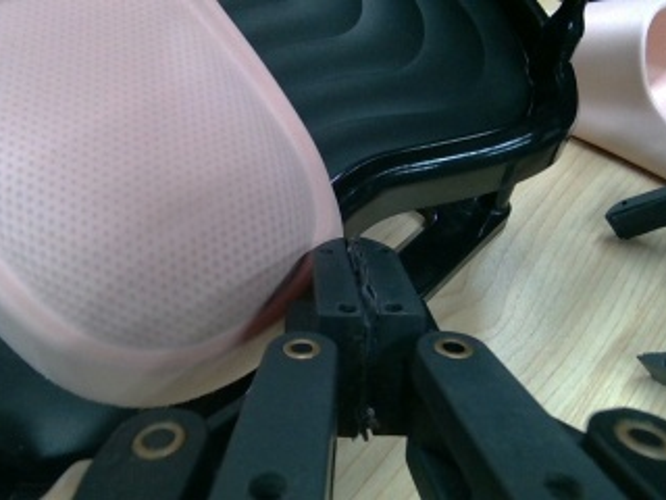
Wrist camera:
Q: Less than 4.2 cm between the lens and the pale pink perforated rubber slipper located at column 88, row 188?
A: nope
Q: distance camera the point at column 336, row 276
[centimetres]
A: 9.2 cm
Q: depth of the point at column 388, row 328
[centimetres]
A: 7.9 cm
Q: Check the photo: how much farther is the point at column 313, row 169 than the point at column 140, row 146? [centimetres]
A: 2.1 cm
Q: In this image, is the point at column 252, row 292 over 20 cm away from the camera?
A: nope
Q: In three-dimensional space, how far apart are the point at column 375, row 105 and the point at column 336, row 276? [centimetres]
A: 10.2 cm
